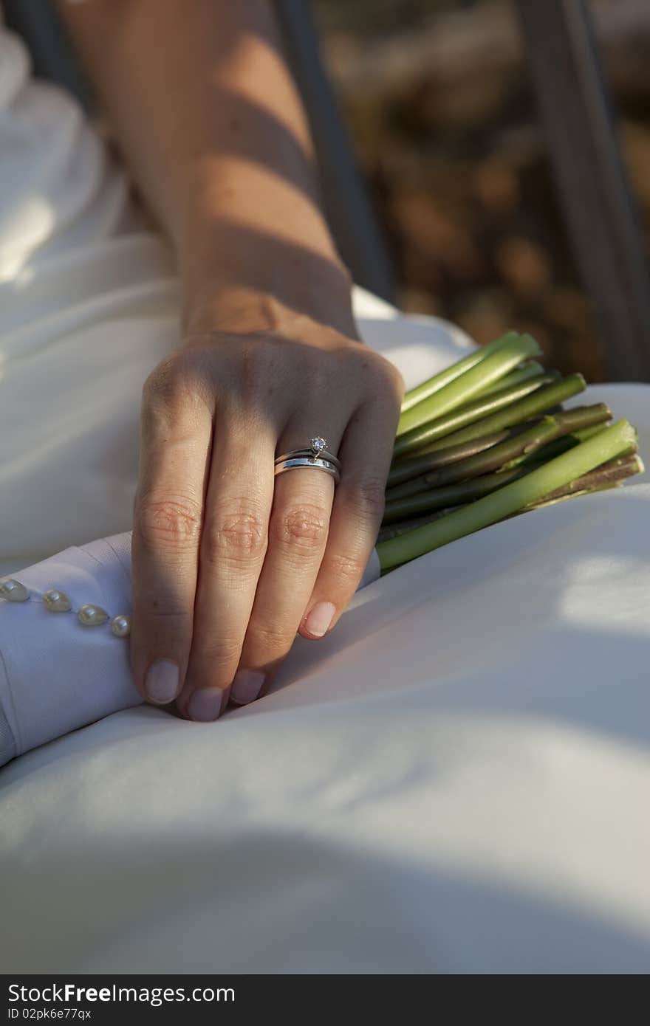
- width across the bundle of stems near (494, 449) (cm): 5
- real length of the stacked ring near (310, 460) (cm): 2
- distance between the bundle of stems near (494, 449) and the stacked ring near (310, 460) (cm): 7
